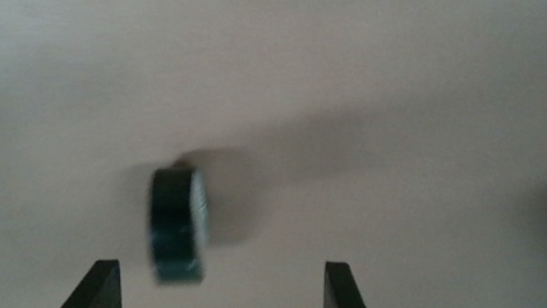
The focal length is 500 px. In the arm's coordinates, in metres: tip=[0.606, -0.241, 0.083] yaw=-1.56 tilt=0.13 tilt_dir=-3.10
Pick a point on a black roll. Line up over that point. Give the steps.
Black roll: at (178, 225)
Where the gripper would land: (229, 205)
Offset right in the image: about -0.019 m
Offset up in the image: about 0.011 m (measured parallel to the ground, though from here the point appears below the landing spot)
Image right, in the arm's axes = (cos(yaw), sin(yaw)) = (cos(-1.56), sin(-1.56)) = (0.011, -1.000)
Image up, in the arm's axes = (-sin(yaw), cos(yaw)) = (1.000, 0.011)
Move = offset right * image right + offset up * image up = -0.019 * (0.011, -1.000) + 0.011 * (1.000, 0.011) = (0.011, 0.019) m
Goal = tip + move = (0.606, -0.241) + (0.011, 0.019) = (0.617, -0.222) m
Length of the move = sqrt(0.011^2 + 0.019^2) = 0.022 m
Lined up already (within 0.02 m)? 0.022 >= 0.02, so no
